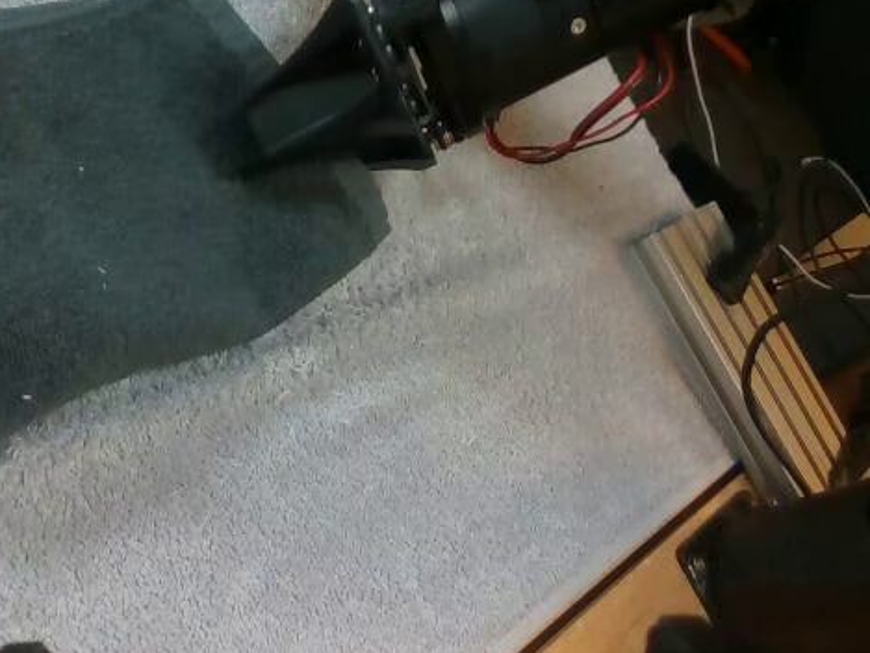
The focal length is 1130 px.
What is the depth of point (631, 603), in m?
0.485
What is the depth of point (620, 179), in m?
0.608
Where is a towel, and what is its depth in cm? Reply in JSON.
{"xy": [54, 193], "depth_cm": 37.6}
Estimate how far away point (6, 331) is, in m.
0.341
